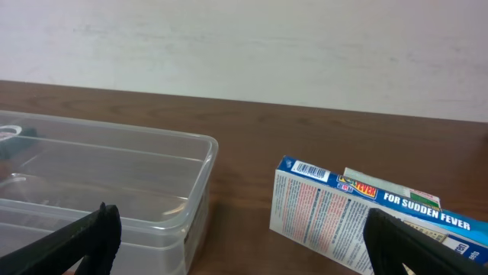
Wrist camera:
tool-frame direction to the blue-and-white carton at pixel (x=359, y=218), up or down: down
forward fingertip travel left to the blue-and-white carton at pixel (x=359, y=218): 9.6 cm
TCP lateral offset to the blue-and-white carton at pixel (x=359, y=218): right: 10.3 cm
